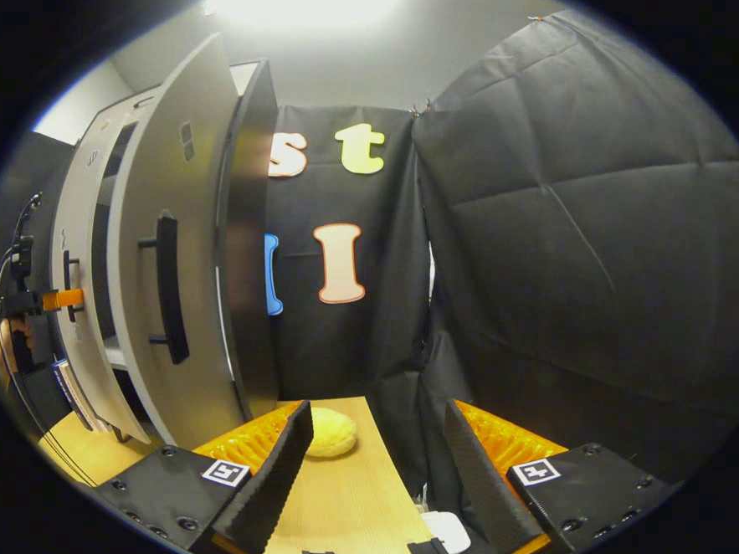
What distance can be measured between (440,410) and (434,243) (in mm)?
187

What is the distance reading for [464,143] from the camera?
197mm

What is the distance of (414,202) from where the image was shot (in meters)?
0.282

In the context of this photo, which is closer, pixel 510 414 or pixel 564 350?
pixel 564 350

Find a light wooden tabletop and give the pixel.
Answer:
(344, 504)

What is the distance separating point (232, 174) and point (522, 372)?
22.7cm

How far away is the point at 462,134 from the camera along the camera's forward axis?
198mm

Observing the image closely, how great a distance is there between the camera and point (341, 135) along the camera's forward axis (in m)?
0.282

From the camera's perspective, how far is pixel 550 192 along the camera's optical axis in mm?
127

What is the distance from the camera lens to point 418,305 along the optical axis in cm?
27.2

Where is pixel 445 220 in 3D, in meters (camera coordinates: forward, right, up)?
(0.233, 0.069, 0.059)

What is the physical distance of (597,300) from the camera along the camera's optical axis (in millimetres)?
105

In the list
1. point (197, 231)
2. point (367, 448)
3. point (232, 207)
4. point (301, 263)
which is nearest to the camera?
point (197, 231)

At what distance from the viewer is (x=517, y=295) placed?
0.529 feet

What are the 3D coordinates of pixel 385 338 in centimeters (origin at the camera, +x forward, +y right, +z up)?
(27.8, 1.7, -7.4)

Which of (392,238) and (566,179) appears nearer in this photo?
(566,179)

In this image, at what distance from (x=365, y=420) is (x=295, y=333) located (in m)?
0.120

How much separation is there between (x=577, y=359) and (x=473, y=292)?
104 millimetres
